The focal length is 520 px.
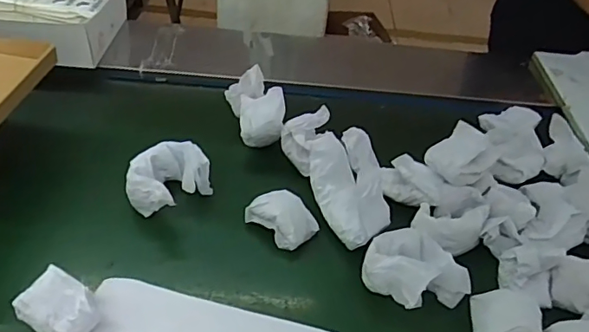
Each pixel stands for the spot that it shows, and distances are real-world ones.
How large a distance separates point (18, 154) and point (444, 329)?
32.87 inches

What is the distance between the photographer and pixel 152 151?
88.6 centimetres

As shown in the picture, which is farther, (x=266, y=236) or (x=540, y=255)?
(x=266, y=236)

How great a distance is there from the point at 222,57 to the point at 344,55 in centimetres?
66.0

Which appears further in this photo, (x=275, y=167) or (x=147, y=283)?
(x=275, y=167)

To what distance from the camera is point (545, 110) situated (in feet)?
3.46

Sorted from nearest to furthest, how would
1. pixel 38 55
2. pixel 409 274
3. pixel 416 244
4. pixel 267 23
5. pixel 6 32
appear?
pixel 409 274 → pixel 416 244 → pixel 38 55 → pixel 6 32 → pixel 267 23

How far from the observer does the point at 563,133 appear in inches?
39.33

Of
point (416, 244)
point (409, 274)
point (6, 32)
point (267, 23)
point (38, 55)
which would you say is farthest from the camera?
point (267, 23)

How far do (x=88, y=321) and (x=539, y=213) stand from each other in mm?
722

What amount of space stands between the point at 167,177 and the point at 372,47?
1394 mm

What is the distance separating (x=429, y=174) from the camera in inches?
34.62

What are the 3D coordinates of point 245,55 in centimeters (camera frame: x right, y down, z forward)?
(-23.2, -52.2, 245.4)

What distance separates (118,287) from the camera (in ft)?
2.43

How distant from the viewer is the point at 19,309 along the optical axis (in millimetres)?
665

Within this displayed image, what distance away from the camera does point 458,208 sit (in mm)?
864

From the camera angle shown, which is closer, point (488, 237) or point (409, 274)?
point (409, 274)

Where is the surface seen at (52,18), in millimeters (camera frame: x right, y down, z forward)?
(-525, -319, 1121)

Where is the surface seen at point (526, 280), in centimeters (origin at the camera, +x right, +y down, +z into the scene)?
(34.0, 16.8, 75.8)

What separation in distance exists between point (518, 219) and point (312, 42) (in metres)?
1.55

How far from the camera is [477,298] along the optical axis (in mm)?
759

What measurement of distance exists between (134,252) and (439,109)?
69.3 cm

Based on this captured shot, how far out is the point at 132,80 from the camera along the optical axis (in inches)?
45.46
